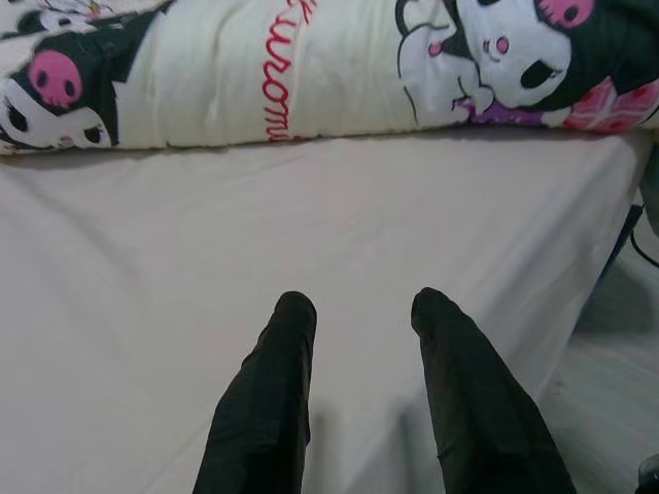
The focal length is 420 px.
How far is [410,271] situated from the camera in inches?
10.12

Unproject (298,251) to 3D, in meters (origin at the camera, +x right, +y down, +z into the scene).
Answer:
(-0.022, 0.003, 0.278)

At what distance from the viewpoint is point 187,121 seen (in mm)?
377

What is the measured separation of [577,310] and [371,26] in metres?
0.273

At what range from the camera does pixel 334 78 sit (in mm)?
341

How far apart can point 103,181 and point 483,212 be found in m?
0.325

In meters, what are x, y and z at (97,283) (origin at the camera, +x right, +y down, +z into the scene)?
(-0.160, 0.025, 0.287)

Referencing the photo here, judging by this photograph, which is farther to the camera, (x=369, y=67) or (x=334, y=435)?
(x=369, y=67)

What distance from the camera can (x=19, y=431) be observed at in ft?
0.708

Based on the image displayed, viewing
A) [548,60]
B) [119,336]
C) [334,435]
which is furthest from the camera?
[548,60]

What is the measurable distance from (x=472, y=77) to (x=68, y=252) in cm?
33.1

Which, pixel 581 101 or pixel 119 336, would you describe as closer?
pixel 119 336

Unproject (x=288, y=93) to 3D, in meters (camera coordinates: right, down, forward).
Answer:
(-0.036, -0.128, 0.351)

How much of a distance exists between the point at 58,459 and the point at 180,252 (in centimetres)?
13.7

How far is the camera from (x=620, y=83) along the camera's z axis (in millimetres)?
307

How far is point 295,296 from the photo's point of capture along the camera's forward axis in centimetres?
10.4

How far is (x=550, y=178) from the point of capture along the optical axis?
12.10 inches

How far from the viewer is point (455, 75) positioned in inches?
12.60

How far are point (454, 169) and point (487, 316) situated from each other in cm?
12.6

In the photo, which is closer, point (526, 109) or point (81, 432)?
point (81, 432)

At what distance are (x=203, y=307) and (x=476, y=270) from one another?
0.167 m

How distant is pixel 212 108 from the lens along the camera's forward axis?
36.7 cm

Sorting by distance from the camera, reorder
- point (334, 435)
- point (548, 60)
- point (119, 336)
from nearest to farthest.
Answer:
point (334, 435), point (119, 336), point (548, 60)
